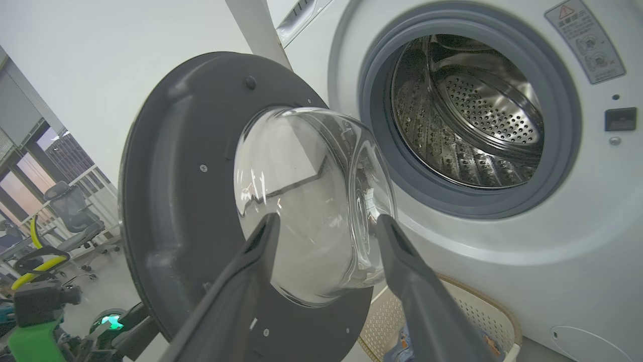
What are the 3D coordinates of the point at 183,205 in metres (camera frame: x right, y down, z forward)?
(-0.109, 0.020, 0.201)

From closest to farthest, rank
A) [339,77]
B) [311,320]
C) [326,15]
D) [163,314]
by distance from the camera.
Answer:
[163,314]
[311,320]
[326,15]
[339,77]

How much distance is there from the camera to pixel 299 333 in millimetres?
251

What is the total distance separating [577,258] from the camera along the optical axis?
293 millimetres

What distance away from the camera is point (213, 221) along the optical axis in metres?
0.217

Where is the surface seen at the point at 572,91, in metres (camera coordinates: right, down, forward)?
(0.236, -0.083, 0.220)

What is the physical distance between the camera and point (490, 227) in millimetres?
395

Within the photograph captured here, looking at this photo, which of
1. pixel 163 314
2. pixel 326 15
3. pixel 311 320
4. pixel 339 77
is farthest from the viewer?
pixel 339 77

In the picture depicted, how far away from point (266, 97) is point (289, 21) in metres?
0.264

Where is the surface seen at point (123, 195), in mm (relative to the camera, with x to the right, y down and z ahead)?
(-148, 11, 187)

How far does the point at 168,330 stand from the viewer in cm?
18.2

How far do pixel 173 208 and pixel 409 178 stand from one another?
414mm

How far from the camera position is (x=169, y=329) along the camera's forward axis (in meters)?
0.183

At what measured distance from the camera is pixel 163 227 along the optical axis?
0.195m

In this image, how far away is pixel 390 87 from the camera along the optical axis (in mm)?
435

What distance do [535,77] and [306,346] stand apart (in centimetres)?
35.2

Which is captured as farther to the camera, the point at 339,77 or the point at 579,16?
the point at 339,77

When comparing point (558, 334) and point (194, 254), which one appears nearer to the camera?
point (194, 254)

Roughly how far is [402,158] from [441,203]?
11.1cm

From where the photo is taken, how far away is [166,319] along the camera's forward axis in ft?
0.603

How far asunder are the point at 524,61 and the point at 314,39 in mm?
314

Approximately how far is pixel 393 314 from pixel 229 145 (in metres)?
0.560

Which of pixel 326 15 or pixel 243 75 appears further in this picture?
pixel 326 15
